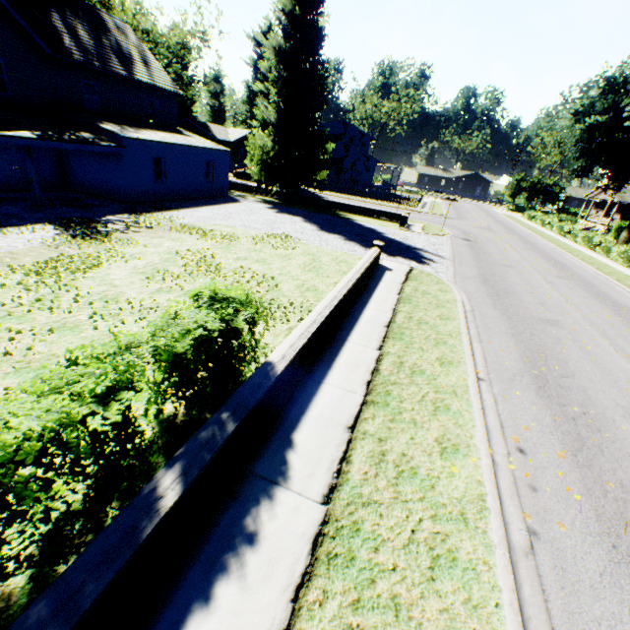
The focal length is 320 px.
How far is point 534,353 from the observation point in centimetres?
852

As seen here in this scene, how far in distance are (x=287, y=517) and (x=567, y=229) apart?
4217 cm

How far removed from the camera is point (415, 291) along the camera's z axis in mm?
11336

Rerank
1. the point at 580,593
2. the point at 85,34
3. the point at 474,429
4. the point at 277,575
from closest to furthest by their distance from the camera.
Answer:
the point at 277,575 → the point at 580,593 → the point at 474,429 → the point at 85,34

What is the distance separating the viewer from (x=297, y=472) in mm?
4211

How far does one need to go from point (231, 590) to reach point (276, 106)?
29.0 metres

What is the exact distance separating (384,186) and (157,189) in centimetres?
4873

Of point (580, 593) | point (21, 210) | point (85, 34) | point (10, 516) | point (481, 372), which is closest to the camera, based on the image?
point (10, 516)

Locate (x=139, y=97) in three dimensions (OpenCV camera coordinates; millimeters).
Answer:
(-12629, -15601, 22641)

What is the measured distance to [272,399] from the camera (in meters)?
5.05

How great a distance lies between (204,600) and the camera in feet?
9.50

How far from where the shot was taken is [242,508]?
369 cm

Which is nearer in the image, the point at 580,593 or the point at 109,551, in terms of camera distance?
the point at 109,551

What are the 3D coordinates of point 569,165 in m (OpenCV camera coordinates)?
(29.01, -17.00, 35.91)

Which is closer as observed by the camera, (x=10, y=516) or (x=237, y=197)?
(x=10, y=516)

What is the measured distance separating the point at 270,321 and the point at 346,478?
4.60 metres

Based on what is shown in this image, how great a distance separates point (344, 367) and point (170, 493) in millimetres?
4070

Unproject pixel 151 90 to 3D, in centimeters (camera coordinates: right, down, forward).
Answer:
(-1214, -1666, 2333)

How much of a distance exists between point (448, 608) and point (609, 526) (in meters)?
2.92

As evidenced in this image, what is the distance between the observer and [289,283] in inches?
419

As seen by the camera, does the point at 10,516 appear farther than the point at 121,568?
No

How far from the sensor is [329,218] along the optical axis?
23891 mm

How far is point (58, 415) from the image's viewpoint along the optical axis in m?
2.52
